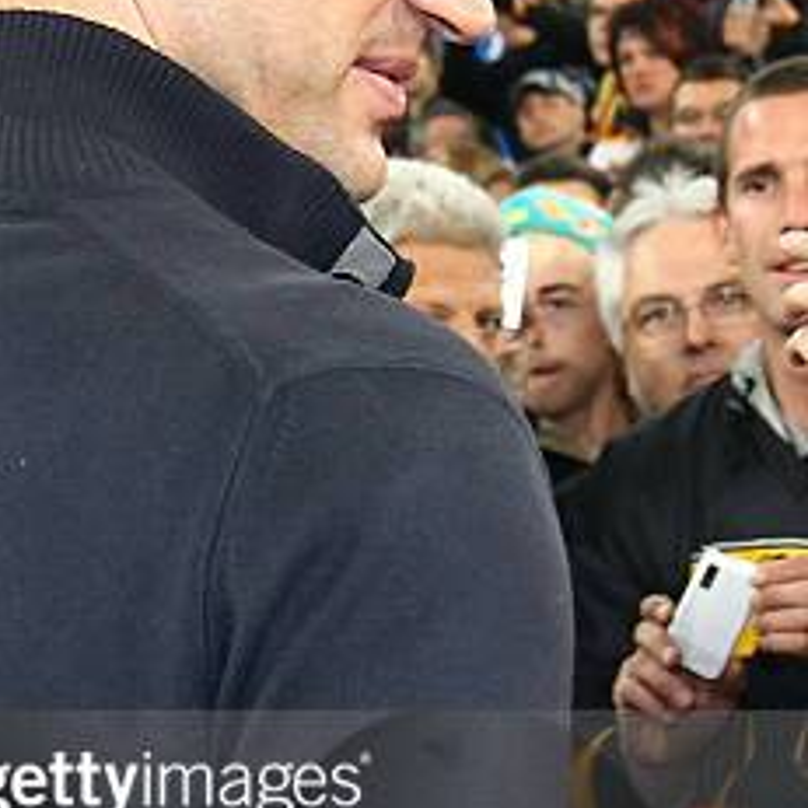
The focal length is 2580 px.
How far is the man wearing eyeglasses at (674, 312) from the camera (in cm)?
277.0
